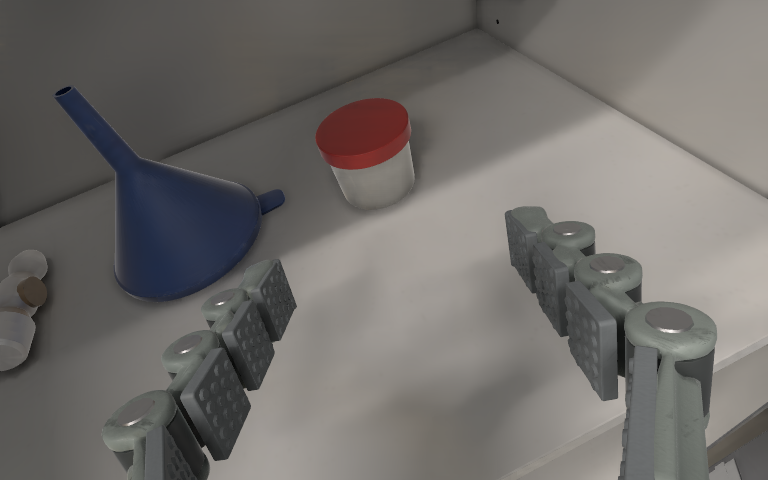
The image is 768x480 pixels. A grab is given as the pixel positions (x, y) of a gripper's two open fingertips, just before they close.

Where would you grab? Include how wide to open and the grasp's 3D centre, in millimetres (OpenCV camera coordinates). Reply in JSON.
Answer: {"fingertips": [[314, 179], [429, 143]], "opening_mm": 84, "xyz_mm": [-9, -55, 291]}

